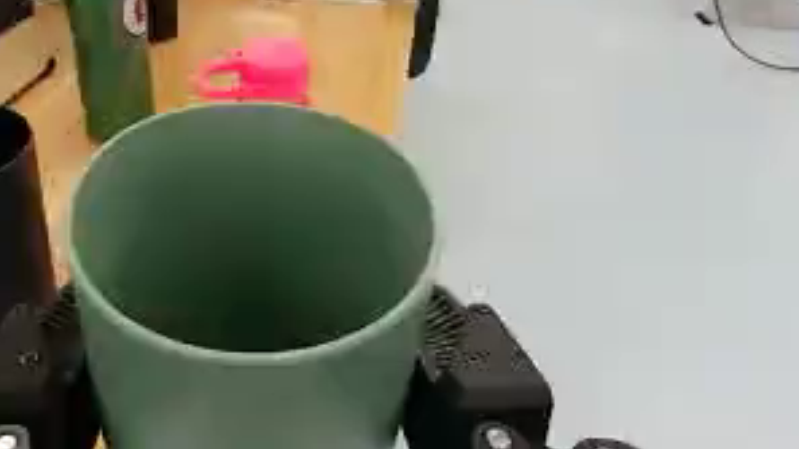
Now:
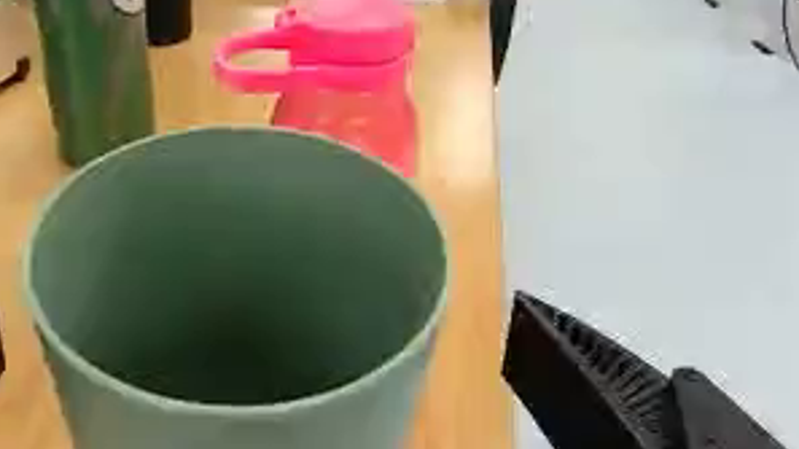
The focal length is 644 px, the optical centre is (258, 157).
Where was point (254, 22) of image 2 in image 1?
[227, 23]
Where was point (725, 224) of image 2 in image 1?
[646, 180]
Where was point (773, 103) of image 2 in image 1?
[704, 70]
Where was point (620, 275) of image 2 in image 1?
[550, 225]
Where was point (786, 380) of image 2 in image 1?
[679, 309]
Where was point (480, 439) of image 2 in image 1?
hidden
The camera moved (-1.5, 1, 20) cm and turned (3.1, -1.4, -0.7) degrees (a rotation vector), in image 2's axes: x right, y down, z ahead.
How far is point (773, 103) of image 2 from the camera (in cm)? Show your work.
Same point in image 1: (704, 70)
Lens distortion: small
With the camera's turn undone = (704, 70) rotated by (-3.1, 1.4, 0.7) degrees = (726, 110)
Parallax in x = 726 - 773 = -47 px
Pixels from centre = 726 - 258 = 468 px
Depth = (focal length × move right - pixels from centre × move ahead) / parallax = (644 × (-1.5) - 468 × 20) / (-47) = (-966 - 9360) / (-47) = -10326 / (-47) = 219.7 cm
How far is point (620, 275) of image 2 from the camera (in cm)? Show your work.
Same point in image 1: (550, 225)
Lens distortion: small
With the camera's turn undone = (550, 225) rotated by (-3.1, 1.4, 0.7) degrees = (570, 265)
Parallax in x = 570 - 620 = -50 px
Pixels from centre = 570 - 258 = 312 px
Depth = (focal length × move right - pixels from centre × move ahead) / parallax = (644 × (-1.5) - 312 × 20) / (-50) = (-966 - 6240) / (-50) = -7206 / (-50) = 144.1 cm
